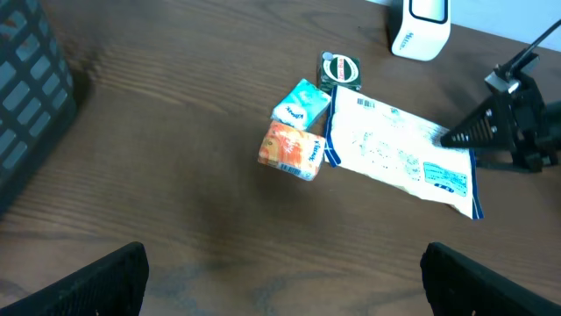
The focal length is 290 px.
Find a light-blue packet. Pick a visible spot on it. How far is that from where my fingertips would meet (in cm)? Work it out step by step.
Where the fingertips would meet: pixel (279, 259), depth ≈ 9.5 cm
Light-blue packet: pixel (302, 106), depth ≈ 37.3 cm
Ahead = object depth − fingertip depth = 37.3 − 9.5 = 27.8 cm
Right of the fingertips ≈ 2.7 cm
Down from the fingertips ≈ -10.1 cm
Total distance = √(ahead² + right² + down²) = √(27.8² + 2.7² + (-10.1)²) = 29.7 cm
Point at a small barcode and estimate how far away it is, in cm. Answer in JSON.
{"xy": [285, 168], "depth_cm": 34.7}
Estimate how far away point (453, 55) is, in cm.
54.1
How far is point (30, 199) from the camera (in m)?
0.291
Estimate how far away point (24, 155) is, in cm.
27.1
